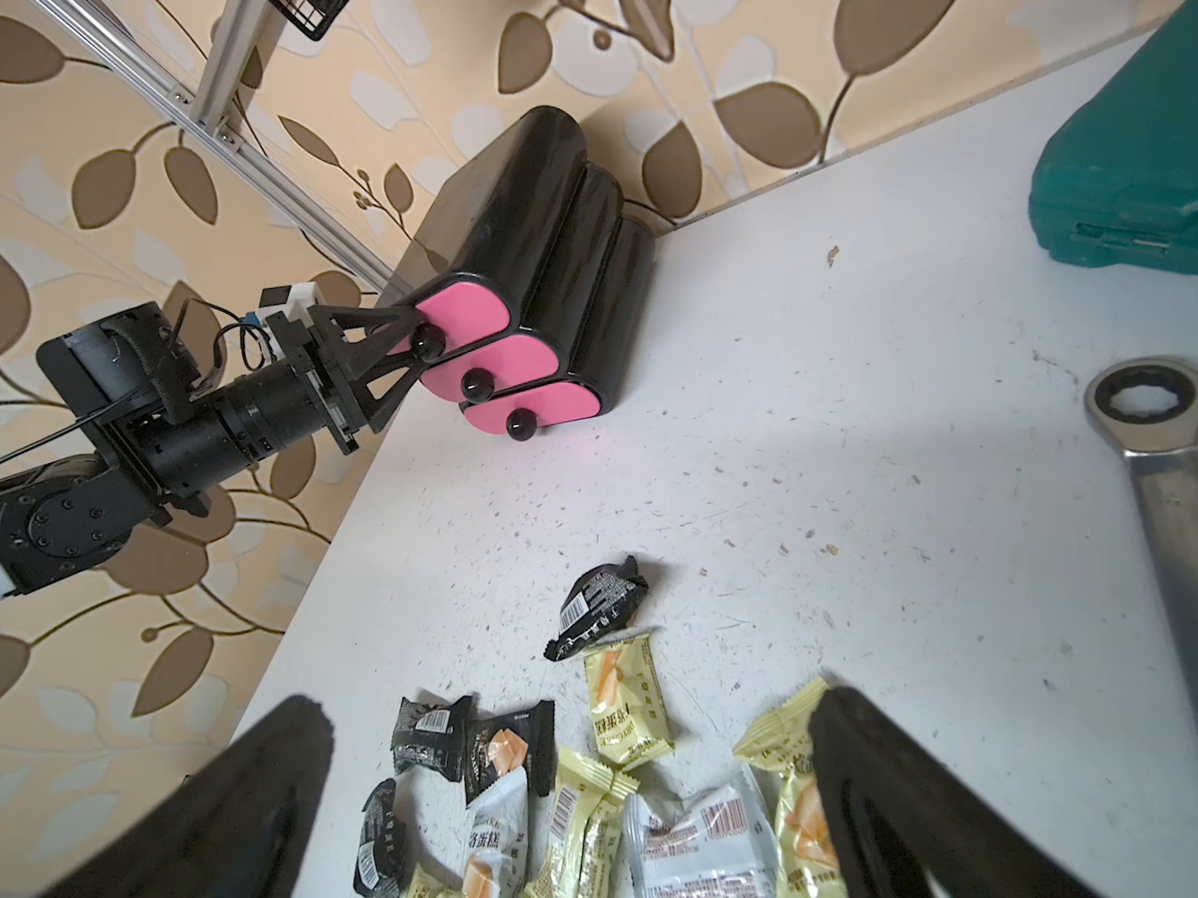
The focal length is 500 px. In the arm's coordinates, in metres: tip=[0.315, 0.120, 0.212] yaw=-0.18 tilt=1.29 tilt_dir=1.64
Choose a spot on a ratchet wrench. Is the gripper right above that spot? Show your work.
Ratchet wrench: at (1154, 441)
Spot straight below the gripper: (871, 844)
Gap right in the image ≈ 0.159 m
Gap up in the image ≈ 0.117 m
Image right, in the arm's axes = (cos(yaw), sin(yaw)) = (cos(-0.18), sin(-0.18)) = (0.984, -0.179)
Image up, in the arm's axes = (-sin(yaw), cos(yaw)) = (0.179, 0.984)
Move = gap right × image right + gap up × image up = 0.159 × (0.984, -0.179) + 0.117 × (0.179, 0.984) = (0.177, 0.087) m
Target = tip + move = (0.315, 0.120) + (0.177, 0.087) = (0.492, 0.207) m
Distance to move = √(0.177² + 0.087²) = 0.197 m
Lined up (within 0.02 m)? 0.197 ≥ 0.02, so no
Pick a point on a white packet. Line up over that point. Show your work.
White packet: at (496, 862)
Spot straight below the gripper: (871, 844)
Gap right in the image ≈ -0.198 m
Gap up in the image ≈ 0.001 m
Image right, in the arm's axes = (cos(yaw), sin(yaw)) = (cos(-0.18), sin(-0.18)) = (0.984, -0.179)
Image up, in the arm's axes = (-sin(yaw), cos(yaw)) = (0.179, 0.984)
Move = gap right × image right + gap up × image up = -0.198 × (0.984, -0.179) + 0.001 × (0.179, 0.984) = (-0.195, 0.036) m
Target = tip + move = (0.315, 0.120) + (-0.195, 0.036) = (0.120, 0.156) m
Distance to move = √((-0.195)² + 0.036²) = 0.198 m
Lined up before the move (within 0.02 m)? 0.198 ≥ 0.02, so no
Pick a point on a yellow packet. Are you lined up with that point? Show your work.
Yellow packet: at (625, 697)
Spot straight below the gripper: (871, 844)
Gap right in the image ≈ -0.104 m
Gap up in the image ≈ 0.070 m
Image right, in the arm's axes = (cos(yaw), sin(yaw)) = (cos(-0.18), sin(-0.18)) = (0.984, -0.179)
Image up, in the arm's axes = (-sin(yaw), cos(yaw)) = (0.179, 0.984)
Move = gap right × image right + gap up × image up = -0.104 × (0.984, -0.179) + 0.070 × (0.179, 0.984) = (-0.090, 0.087) m
Target = tip + move = (0.315, 0.120) + (-0.090, 0.087) = (0.225, 0.207) m
Distance to move = √((-0.090)² + 0.087²) = 0.125 m
Lined up (within 0.02 m)? 0.125 ≥ 0.02, so no
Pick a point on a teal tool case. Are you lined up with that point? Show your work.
Teal tool case: at (1149, 179)
Spot straight below the gripper: (871, 844)
Gap right in the image ≈ 0.204 m
Gap up in the image ≈ 0.198 m
Image right, in the arm's axes = (cos(yaw), sin(yaw)) = (cos(-0.18), sin(-0.18)) = (0.984, -0.179)
Image up, in the arm's axes = (-sin(yaw), cos(yaw)) = (0.179, 0.984)
Move = gap right × image right + gap up × image up = 0.204 × (0.984, -0.179) + 0.198 × (0.179, 0.984) = (0.236, 0.158) m
Target = tip + move = (0.315, 0.120) + (0.236, 0.158) = (0.551, 0.278) m
Distance to move = √(0.236² + 0.158²) = 0.284 m
Lined up (within 0.02 m)? 0.284 ≥ 0.02, so no
